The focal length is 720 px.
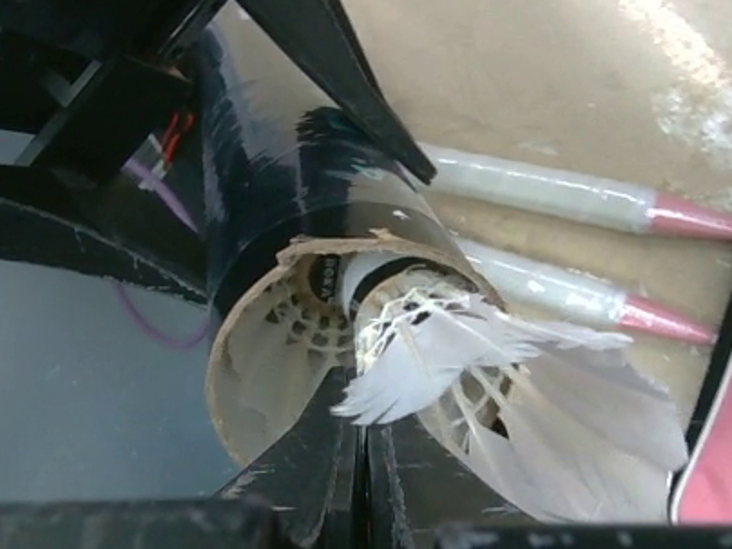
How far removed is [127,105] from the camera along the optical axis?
217 mm

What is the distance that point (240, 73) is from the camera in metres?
0.25

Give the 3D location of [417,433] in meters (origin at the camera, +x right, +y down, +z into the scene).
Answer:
(0.007, 0.023, 0.101)

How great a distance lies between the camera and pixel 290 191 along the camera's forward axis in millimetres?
164

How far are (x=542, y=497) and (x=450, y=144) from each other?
325 millimetres

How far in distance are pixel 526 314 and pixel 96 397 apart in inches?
13.88

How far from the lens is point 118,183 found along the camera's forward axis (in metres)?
0.23

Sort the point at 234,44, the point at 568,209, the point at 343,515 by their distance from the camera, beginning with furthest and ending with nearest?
the point at 568,209 → the point at 234,44 → the point at 343,515

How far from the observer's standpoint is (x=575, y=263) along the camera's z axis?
39.9 centimetres

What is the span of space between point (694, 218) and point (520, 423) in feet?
0.86

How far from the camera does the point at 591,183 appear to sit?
1.251 ft

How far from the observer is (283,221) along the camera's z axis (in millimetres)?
151

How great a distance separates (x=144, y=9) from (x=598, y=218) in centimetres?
26.8

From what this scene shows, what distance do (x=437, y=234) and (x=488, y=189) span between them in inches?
10.17

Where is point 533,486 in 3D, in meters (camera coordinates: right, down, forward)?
(0.033, 0.042, 0.139)

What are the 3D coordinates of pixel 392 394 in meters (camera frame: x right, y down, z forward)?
(0.004, 0.020, 0.116)

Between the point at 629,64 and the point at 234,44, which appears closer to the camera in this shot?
the point at 234,44

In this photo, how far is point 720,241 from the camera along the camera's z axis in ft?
1.19

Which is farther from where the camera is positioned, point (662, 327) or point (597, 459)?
point (662, 327)

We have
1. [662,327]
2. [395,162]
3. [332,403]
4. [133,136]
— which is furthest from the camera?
[662,327]

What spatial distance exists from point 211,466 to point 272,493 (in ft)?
1.49

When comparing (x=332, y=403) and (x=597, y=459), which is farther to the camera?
(x=597, y=459)

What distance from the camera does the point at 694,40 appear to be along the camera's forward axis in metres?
0.37
